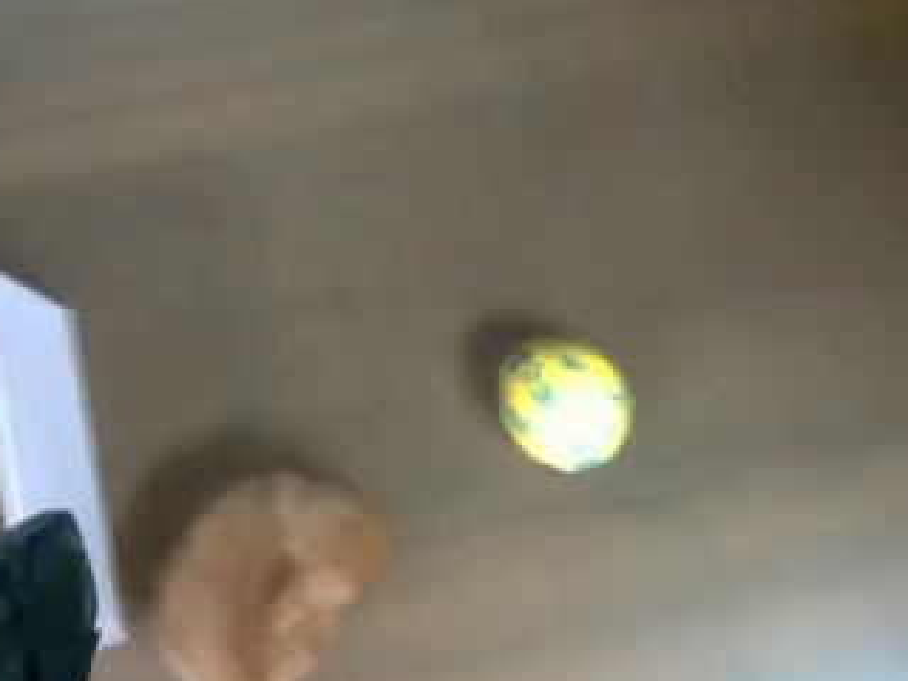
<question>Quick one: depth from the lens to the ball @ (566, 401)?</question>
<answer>About 0.467 m</answer>
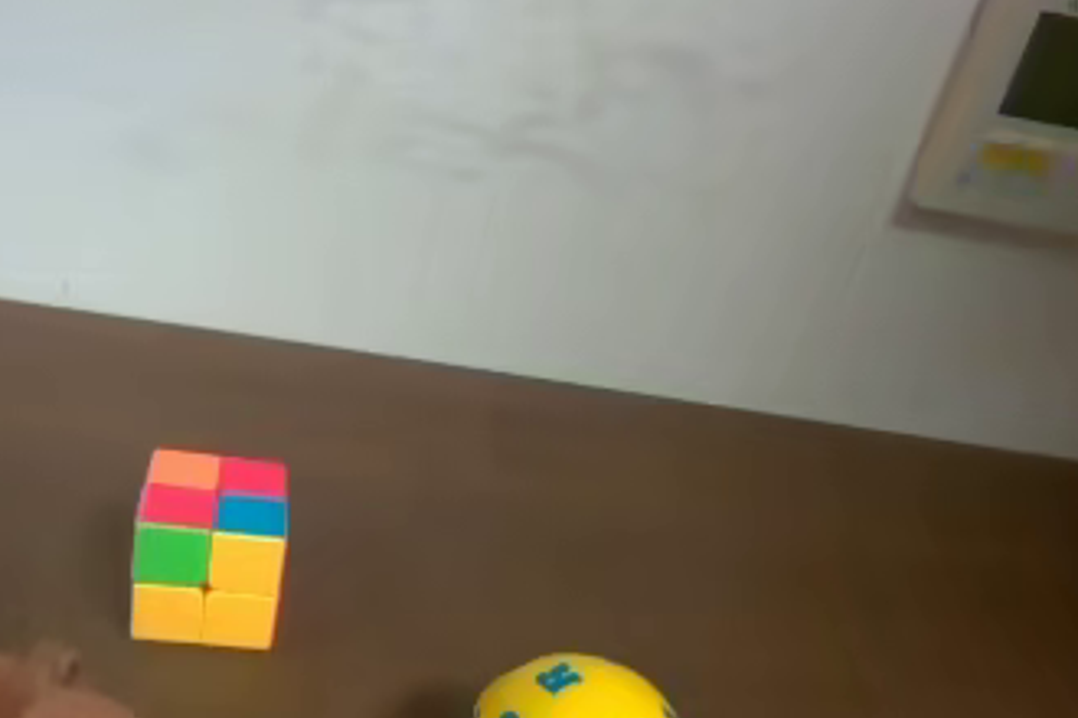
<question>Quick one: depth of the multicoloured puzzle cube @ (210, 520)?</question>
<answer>About 0.351 m</answer>
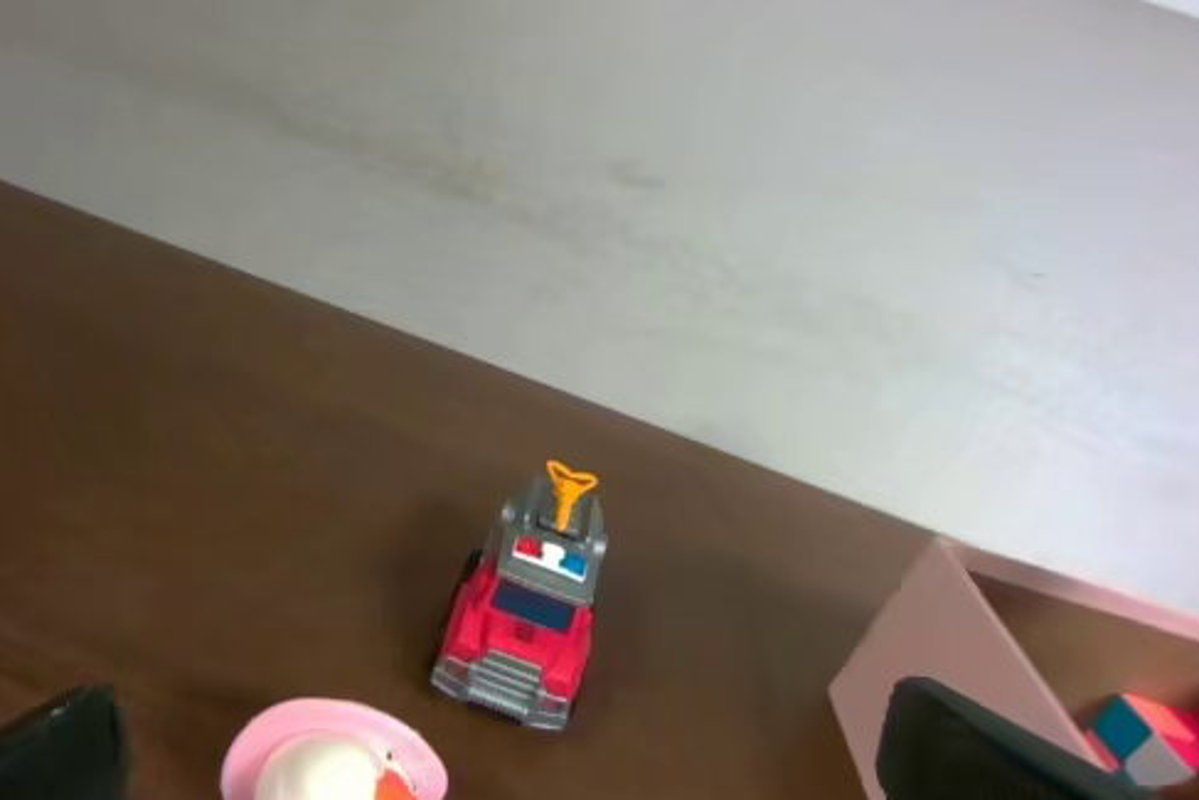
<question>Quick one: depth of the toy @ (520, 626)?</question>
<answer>About 0.313 m</answer>
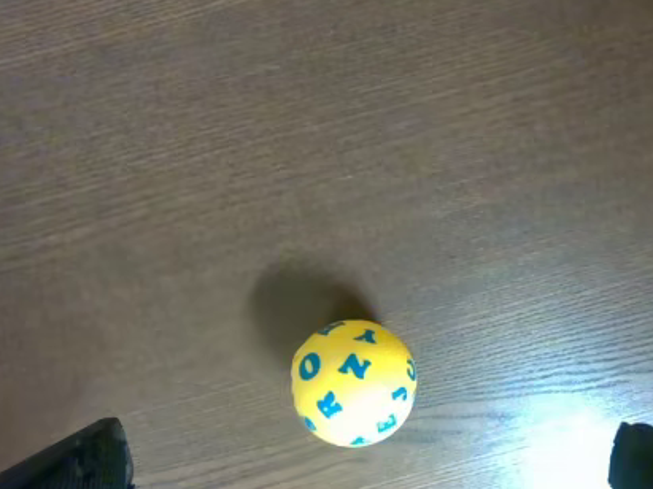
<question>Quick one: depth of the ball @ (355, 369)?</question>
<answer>About 0.246 m</answer>
